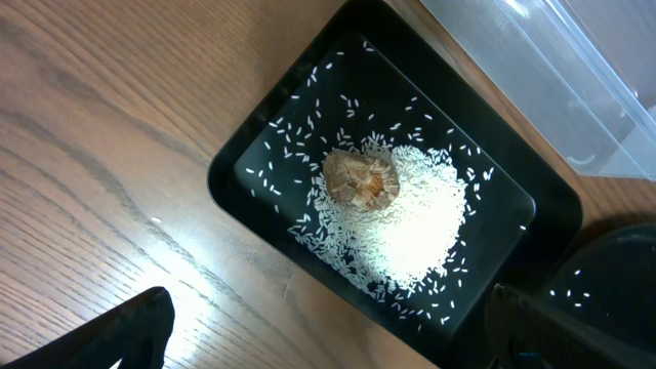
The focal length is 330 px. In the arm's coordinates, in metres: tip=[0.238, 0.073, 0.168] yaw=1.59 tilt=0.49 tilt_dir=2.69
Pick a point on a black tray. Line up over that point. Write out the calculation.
Black tray: pixel (387, 70)
Where the gripper would land: (276, 222)
Offset right in the picture ≈ 0.092 m
Offset up in the picture ≈ 0.128 m
Picture right, in the arm's axes = (cos(yaw), sin(yaw)) = (cos(1.59), sin(1.59)) = (-0.019, 1.000)
Picture up, in the arm's axes = (-sin(yaw), cos(yaw)) = (-1.000, -0.019)
Move = offset right × picture right + offset up × picture up = 0.092 × (-0.019, 1.000) + 0.128 × (-1.000, -0.019) = (-0.130, 0.090) m
New position = tip + move = (0.238, 0.073) + (-0.130, 0.090) = (0.108, 0.163) m
Distance to move = √((-0.130)² + 0.090²) = 0.158 m
Lined up before moving (within 0.02 m)? 0.158 ≥ 0.02, so no
